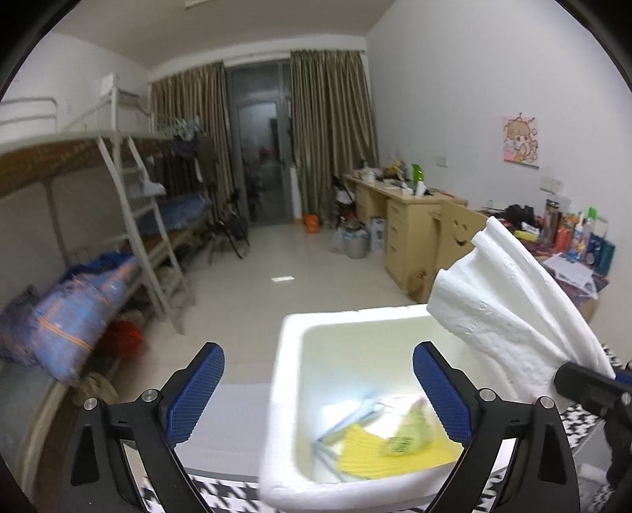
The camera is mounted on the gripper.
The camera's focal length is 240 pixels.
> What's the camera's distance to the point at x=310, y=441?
It's roughly 18 cm from the lens.
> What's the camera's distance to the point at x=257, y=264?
It's roughly 251 cm from the lens.
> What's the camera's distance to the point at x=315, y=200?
It's roughly 345 cm from the lens.
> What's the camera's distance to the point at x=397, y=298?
It's roughly 183 cm from the lens.
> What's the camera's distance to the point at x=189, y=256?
It's roughly 258 cm from the lens.
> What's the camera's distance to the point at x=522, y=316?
It's roughly 9 cm from the lens.
